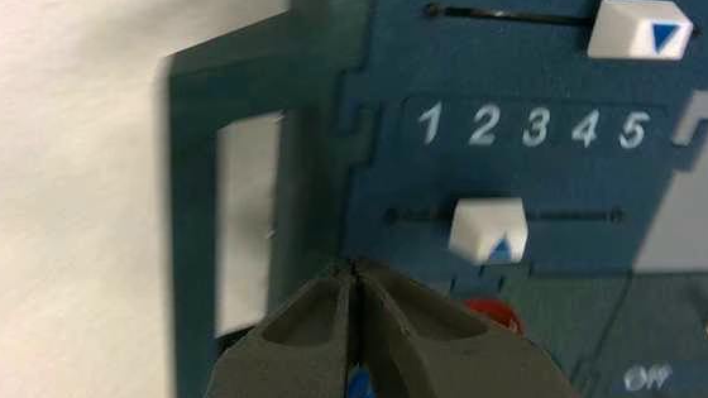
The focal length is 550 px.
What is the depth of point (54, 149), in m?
0.219
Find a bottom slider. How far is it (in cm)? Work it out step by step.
Position in the image: (488, 229)
Endpoints: (450, 231), (527, 231)
Apparent size = 527 - 450 = 77 px
Physical size: about 1.9 cm
Distance = focal length * physical size / apparent size = 550 * 1.9 / 77 = 13.6 cm
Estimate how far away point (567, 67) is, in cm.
13.9
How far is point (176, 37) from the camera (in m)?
0.206
